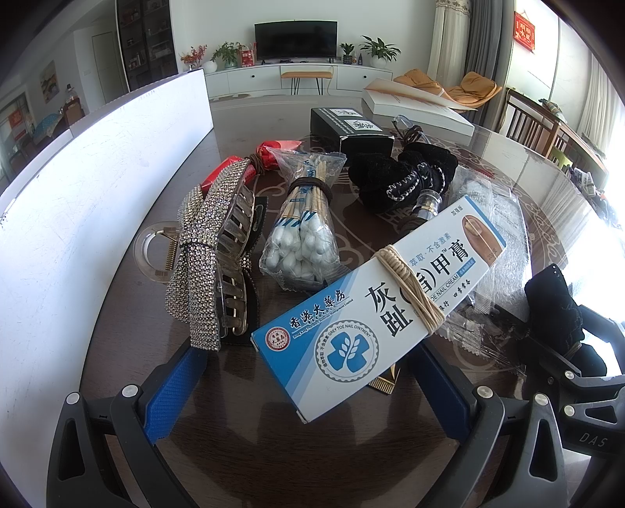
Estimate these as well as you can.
Depth to the white box at pixel column 418, row 109, please.
Answer:
The depth is 32 cm.
what depth is the spot at column 330, row 85 at
Answer:
Looks like 204 cm.
Checking: how far is the black box at pixel column 352, row 129 from my camera right now?
Answer:
It's roughly 20 cm from the lens.
Estimate how far from the lens the spot at column 282, row 358 is.
Answer:
8 cm.
Using depth, how far is the spot at column 282, row 358 from the black box at pixel column 352, row 129?
Answer:
About 21 cm, straight-line.
Estimate how far from the lens the spot at column 260, row 214 is.
Answer:
Close to 14 cm.
More than 20 cm between the camera and the spot at column 436, row 142? (Y/N)
Answer:
Y.
